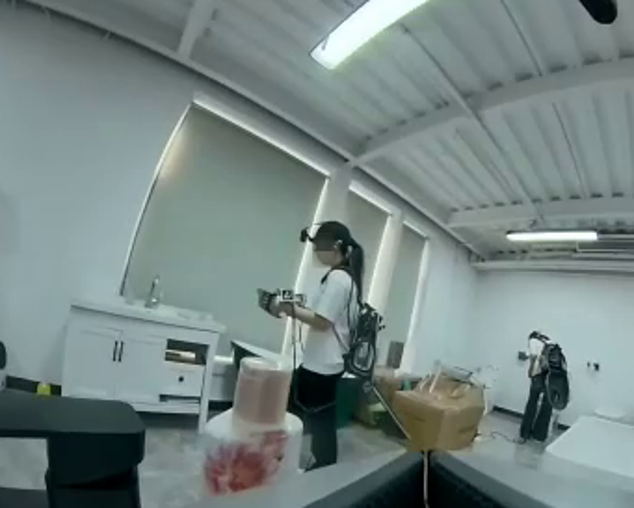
closer one? the spot at pixel (337, 103) / the spot at pixel (512, 347)
spot at pixel (337, 103)
How far is it from the spot at pixel (463, 389) over to the spot at pixel (274, 255)? Use m. Leave out the unit.
2.76
Which of the spot at pixel (435, 352) or the spot at pixel (227, 291) is the shorter distance from the camera?
spot at pixel (227, 291)
Distance of the spot at pixel (274, 255) from camera < 8 m?
yes
what depth is the spot at pixel (391, 343) at
Use m. Leave out the unit.
4.49
i need the depth for the spot at pixel (463, 389)
Use m. Leave out the unit.
2.56
From the spot at pixel (337, 103), how far is the spot at pixel (227, 291)? Use m. Leave out the unit.
2.39
